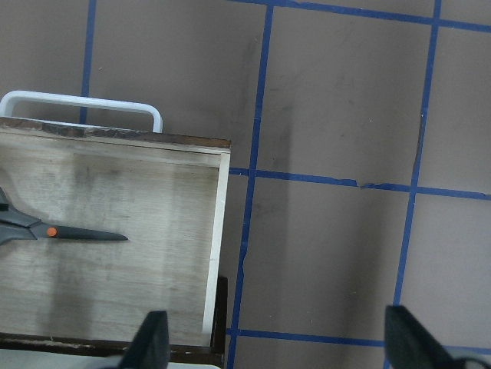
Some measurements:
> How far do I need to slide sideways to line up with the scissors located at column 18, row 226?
26.2 centimeters left
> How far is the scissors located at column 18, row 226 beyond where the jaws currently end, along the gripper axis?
~22.1 centimeters
